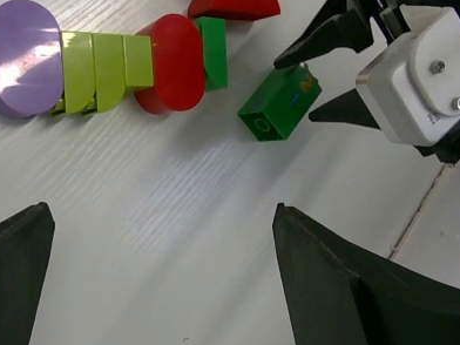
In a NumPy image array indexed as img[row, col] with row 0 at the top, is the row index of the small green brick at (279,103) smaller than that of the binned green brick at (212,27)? no
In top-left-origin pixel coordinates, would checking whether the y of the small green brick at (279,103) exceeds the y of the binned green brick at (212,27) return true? yes
